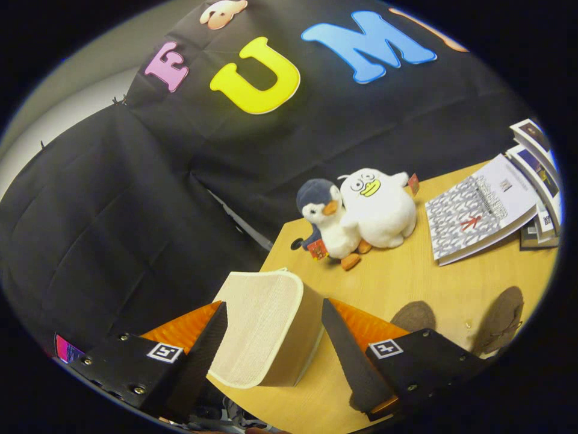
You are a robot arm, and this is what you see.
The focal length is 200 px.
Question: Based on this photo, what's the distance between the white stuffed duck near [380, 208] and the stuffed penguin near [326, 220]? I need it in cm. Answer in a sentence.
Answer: The segment joining the white stuffed duck near [380, 208] and the stuffed penguin near [326, 220] has a length of 11.7 centimetres.

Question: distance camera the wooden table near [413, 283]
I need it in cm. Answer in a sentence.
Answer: The range from the camera to the wooden table near [413, 283] is 30.6 centimetres.

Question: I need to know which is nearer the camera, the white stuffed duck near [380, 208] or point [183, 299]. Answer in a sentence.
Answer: Between the white stuffed duck near [380, 208] and point [183, 299], the lens is nearest to the white stuffed duck near [380, 208].

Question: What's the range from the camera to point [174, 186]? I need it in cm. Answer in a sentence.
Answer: The distance between the lens and point [174, 186] is 85.6 centimetres.

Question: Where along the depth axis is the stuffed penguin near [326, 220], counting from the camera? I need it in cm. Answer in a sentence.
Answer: The stuffed penguin near [326, 220] sits 40.9 centimetres from the camera.

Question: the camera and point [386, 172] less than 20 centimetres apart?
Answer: No.

